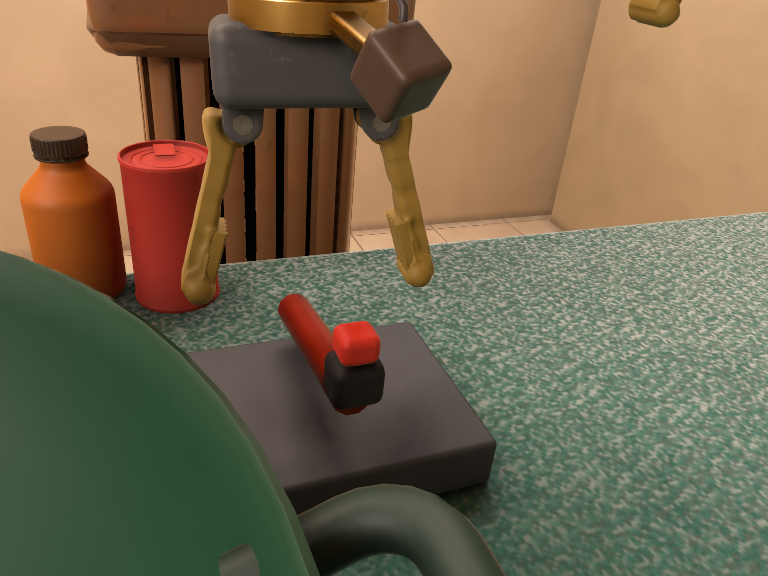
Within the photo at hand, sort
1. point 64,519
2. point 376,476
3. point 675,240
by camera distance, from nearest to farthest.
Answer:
point 64,519 < point 376,476 < point 675,240

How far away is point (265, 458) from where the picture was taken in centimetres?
15.3

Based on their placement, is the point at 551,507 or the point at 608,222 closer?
the point at 551,507

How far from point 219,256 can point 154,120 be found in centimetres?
43.7

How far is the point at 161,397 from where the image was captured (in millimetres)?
190

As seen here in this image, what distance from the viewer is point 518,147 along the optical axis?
2380mm

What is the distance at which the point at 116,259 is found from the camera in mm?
463

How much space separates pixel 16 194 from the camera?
6.041 ft

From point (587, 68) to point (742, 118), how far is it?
671 millimetres

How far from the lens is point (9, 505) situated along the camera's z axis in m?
0.219

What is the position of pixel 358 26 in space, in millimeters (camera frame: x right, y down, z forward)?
(-10, -100, 243)

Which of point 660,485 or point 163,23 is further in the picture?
point 163,23

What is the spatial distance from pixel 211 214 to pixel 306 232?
51.6 centimetres

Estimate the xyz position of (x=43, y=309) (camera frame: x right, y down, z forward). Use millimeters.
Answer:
(-118, 7, 221)

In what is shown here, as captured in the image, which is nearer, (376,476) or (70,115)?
(376,476)

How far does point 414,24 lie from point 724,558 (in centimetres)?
29.2

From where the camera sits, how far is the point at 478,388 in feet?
1.368

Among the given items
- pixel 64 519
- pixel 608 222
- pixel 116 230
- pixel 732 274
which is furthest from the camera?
pixel 608 222

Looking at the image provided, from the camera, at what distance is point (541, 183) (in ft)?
8.211

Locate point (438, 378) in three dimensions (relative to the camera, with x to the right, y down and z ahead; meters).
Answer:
(0.032, 0.053, 0.374)

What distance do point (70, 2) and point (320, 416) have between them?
5.695 feet

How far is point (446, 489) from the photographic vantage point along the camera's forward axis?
0.335 meters

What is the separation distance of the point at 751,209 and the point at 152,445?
72.90 inches
